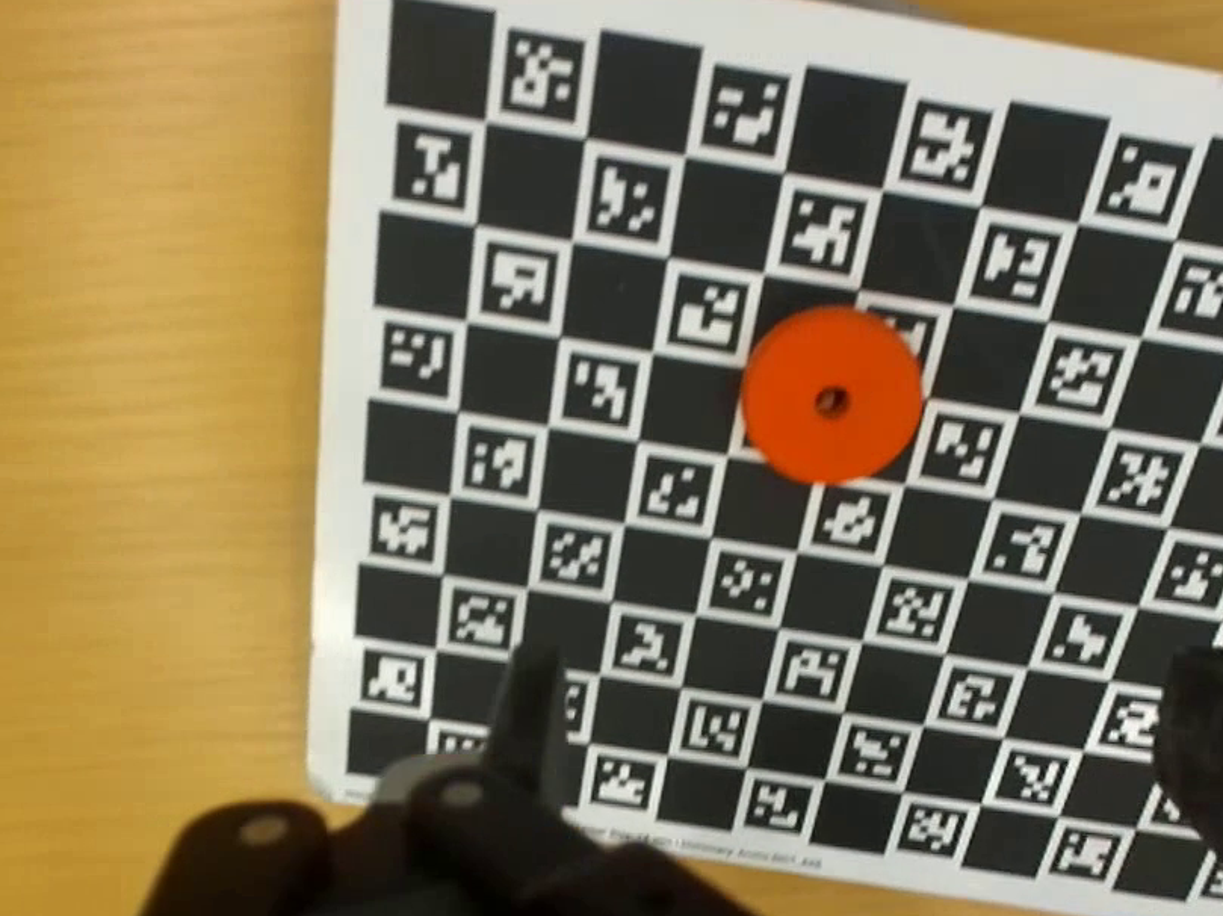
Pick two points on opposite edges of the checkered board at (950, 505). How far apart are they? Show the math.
True span ≈ 20.1 cm
Endpoints: (893, 884), (1021, 41)
Span in the image = √((1021 - 893)² + (884 - 41)²) = 853 px
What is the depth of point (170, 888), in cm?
9.9
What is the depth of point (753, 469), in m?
0.247
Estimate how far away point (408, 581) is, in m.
0.263
